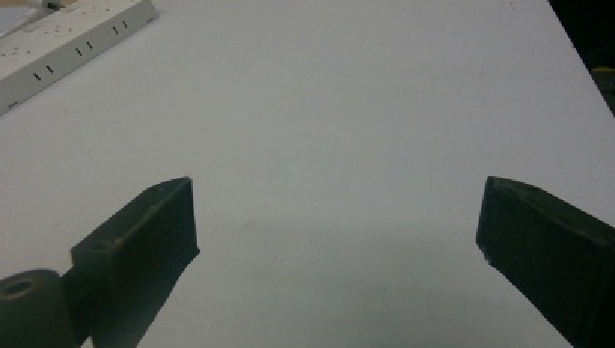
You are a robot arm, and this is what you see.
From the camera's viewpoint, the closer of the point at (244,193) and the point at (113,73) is the point at (244,193).
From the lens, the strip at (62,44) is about 296 millimeters away.
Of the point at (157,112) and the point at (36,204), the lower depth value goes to the point at (36,204).
